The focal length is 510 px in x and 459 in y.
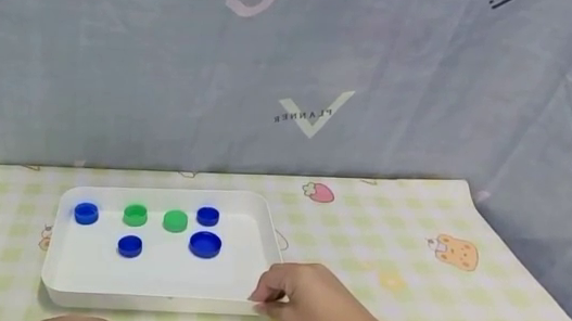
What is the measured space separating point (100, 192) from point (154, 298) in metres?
0.20

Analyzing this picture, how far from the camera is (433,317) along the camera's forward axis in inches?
25.41

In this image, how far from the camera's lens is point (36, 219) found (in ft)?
2.07

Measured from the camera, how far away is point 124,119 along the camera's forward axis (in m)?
0.66

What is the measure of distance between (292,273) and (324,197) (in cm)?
30.3

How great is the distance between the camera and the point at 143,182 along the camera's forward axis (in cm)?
73.8

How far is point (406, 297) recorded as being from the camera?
0.66 m

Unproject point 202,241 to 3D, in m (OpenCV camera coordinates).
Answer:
(-0.104, 0.112, 0.644)

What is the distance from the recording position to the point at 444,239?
30.75 inches

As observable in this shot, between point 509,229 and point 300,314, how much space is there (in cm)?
46.5

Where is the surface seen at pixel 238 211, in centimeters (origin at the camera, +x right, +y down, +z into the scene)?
(-6.5, 7.6, 70.4)

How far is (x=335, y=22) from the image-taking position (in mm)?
652

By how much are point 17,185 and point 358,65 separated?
1.668ft

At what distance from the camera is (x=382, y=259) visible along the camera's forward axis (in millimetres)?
717

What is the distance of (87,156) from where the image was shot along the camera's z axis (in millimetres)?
704

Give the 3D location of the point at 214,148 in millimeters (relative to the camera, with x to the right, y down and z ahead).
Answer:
(-105, -20, 759)
